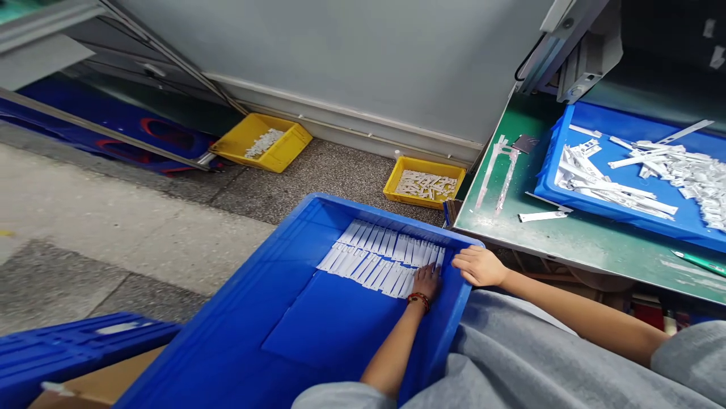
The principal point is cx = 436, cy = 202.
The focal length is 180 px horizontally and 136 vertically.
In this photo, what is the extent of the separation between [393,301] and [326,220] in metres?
0.368

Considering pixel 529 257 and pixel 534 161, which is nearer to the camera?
pixel 534 161

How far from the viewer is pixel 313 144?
1.551m

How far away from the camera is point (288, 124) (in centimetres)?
143.9

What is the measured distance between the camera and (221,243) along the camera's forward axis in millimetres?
1321

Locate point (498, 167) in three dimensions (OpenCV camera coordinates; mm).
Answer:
(154, -116, 463)

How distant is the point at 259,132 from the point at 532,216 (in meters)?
2.215

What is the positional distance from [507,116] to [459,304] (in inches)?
25.29

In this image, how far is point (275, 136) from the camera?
63.56 inches

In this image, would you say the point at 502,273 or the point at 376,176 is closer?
the point at 502,273

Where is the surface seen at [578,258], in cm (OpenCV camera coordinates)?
(29.5, 15.2, 38.7)

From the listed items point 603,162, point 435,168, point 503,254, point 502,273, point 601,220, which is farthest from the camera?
point 435,168

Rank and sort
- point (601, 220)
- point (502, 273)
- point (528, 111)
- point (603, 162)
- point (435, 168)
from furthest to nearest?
point (435, 168) > point (528, 111) > point (603, 162) > point (601, 220) > point (502, 273)

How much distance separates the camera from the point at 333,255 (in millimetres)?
592

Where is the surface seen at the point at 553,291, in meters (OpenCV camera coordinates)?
(0.180, 0.182, 0.287)

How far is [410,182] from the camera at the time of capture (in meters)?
1.418

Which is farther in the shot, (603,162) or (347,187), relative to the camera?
(347,187)

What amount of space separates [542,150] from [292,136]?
1.745 meters

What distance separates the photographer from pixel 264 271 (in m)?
0.381

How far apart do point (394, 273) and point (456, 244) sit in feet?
0.748

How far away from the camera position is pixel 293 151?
1483mm

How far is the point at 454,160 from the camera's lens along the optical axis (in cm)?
125.2

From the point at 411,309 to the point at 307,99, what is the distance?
1.449m
